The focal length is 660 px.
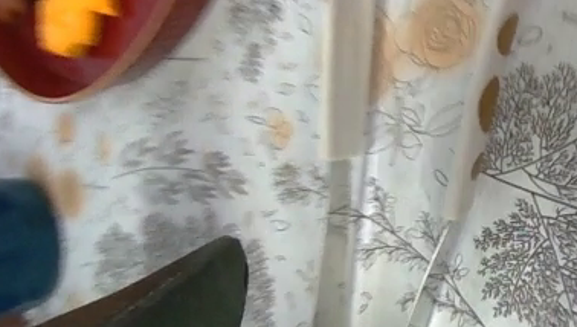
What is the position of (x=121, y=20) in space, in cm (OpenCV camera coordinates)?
(-8.3, -7.4, 36.7)

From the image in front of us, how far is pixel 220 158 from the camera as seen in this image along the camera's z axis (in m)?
0.316

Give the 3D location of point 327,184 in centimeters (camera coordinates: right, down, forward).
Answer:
(1.6, 0.8, 26.5)

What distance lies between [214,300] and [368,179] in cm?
12.4

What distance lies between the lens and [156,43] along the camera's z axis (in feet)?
1.032

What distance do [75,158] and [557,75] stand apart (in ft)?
1.000

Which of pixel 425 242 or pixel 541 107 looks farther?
pixel 425 242

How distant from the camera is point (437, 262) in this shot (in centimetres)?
22.7

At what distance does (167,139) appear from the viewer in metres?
0.347

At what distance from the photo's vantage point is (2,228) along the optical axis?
1.364ft

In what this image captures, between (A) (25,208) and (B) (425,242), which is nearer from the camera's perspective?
(B) (425,242)

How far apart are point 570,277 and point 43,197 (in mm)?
342

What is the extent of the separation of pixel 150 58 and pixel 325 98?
0.343 ft

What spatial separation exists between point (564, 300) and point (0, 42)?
0.367m

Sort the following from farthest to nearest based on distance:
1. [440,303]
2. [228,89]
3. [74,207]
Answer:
1. [74,207]
2. [228,89]
3. [440,303]

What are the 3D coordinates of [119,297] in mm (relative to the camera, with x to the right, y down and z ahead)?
(-26, 21, 113)

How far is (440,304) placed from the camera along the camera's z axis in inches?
8.92

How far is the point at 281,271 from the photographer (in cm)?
28.9

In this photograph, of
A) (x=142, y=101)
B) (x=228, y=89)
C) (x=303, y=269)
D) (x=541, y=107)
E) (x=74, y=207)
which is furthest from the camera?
(x=74, y=207)

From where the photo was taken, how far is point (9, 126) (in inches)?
19.03

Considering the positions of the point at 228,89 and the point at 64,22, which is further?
the point at 64,22

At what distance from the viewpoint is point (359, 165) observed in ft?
0.827

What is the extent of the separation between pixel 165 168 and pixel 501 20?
19.9 cm
